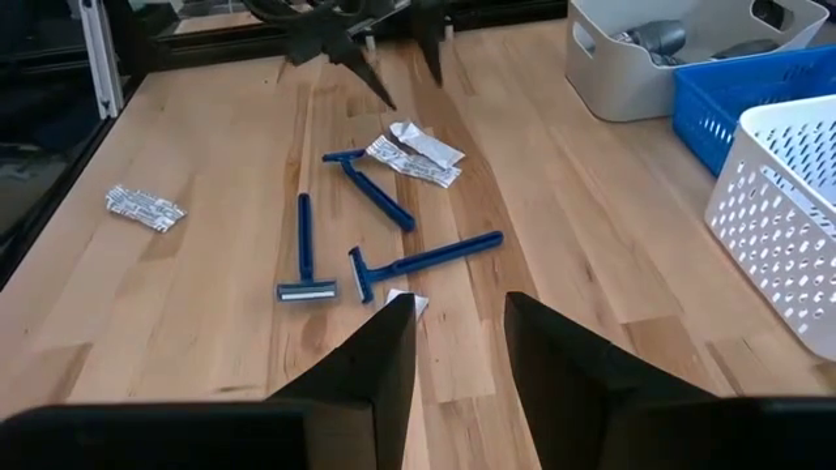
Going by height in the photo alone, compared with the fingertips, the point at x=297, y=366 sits lower.
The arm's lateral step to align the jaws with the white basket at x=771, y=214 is 19.6 centimeters to the right.
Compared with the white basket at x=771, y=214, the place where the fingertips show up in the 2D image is lower.
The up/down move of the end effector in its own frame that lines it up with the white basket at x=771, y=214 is 2.1 centimeters down.
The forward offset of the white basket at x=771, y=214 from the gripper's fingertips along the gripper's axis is 14.3 centimeters.
